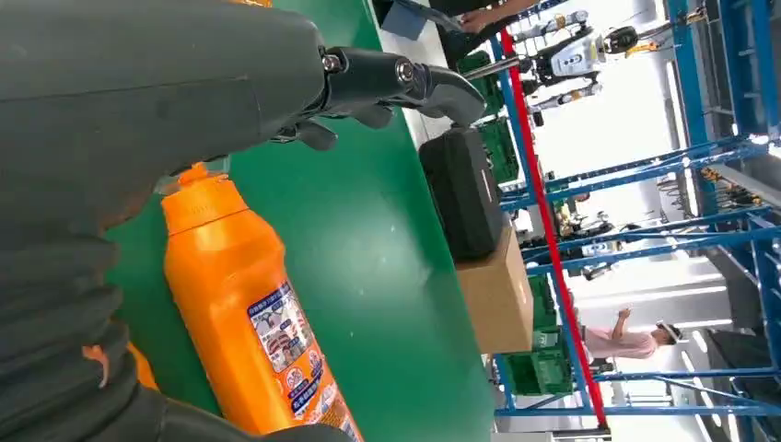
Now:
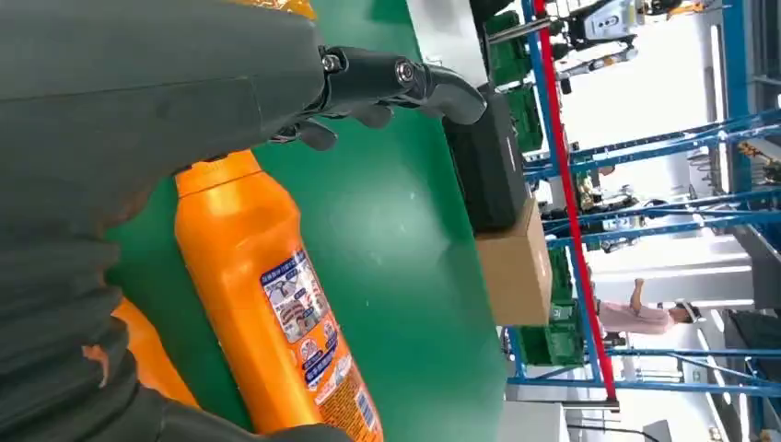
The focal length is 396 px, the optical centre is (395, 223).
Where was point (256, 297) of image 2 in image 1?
[243, 328]
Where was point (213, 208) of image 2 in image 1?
[201, 245]
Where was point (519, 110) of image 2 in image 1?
[494, 143]
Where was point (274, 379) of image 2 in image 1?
[261, 408]
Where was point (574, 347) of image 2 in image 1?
[562, 374]
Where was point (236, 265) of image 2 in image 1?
[223, 298]
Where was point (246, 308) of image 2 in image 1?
[233, 338]
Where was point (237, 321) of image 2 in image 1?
[224, 352]
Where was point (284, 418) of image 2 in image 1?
out of view
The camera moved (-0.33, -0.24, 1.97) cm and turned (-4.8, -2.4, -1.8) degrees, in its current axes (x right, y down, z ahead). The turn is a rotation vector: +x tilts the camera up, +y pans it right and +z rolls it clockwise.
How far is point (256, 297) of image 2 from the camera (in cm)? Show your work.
In image 1: (243, 328)
Lens distortion: small
With the camera's turn undone = (243, 328) rotated by (4.8, 2.4, 1.8) degrees = (262, 288)
Shift in y = 288 − 297 = -9 px, too small to triangulate
Estimated depth ≈ 24.2 cm
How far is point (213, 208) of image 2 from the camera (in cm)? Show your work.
In image 1: (201, 245)
Lens distortion: small
With the camera's turn undone = (201, 245) rotated by (4.8, 2.4, 1.8) degrees = (221, 206)
Shift in x = 221 − 213 = 8 px, too small to triangulate
Estimated depth ≈ 23.5 cm
